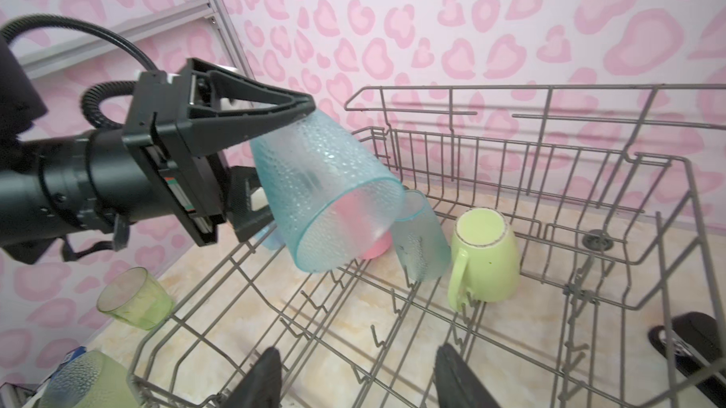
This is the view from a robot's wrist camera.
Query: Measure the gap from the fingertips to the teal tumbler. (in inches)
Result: It measures 3 inches.
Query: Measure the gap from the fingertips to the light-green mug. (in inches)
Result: It measures 10 inches.
